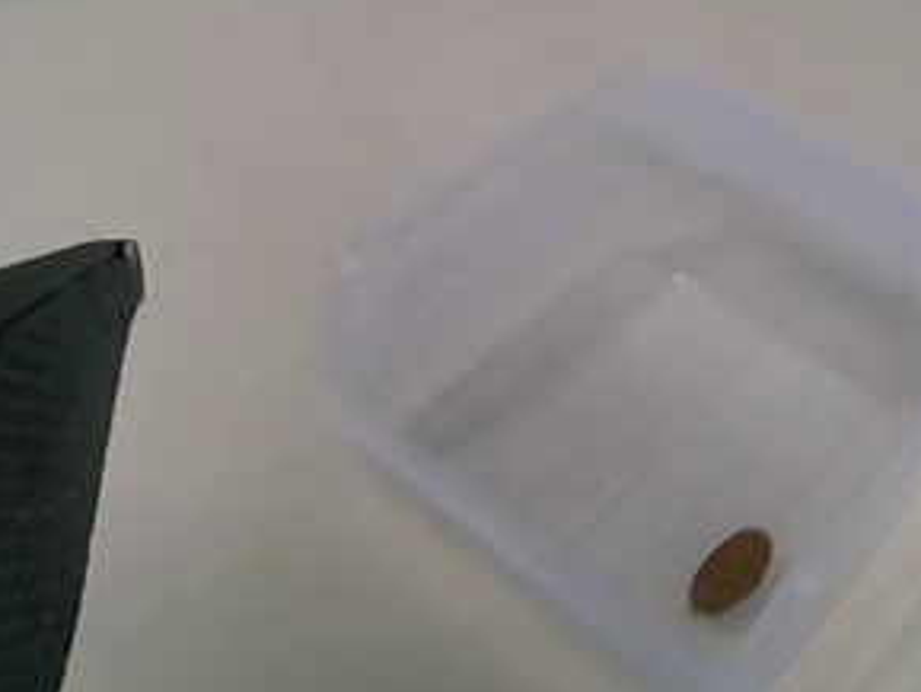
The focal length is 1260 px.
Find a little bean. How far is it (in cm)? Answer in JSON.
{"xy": [734, 575], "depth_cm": 23.3}
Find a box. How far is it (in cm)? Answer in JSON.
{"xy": [667, 371], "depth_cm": 28.4}
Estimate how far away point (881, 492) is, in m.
0.248
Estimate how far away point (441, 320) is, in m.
0.294
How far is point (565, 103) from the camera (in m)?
0.357
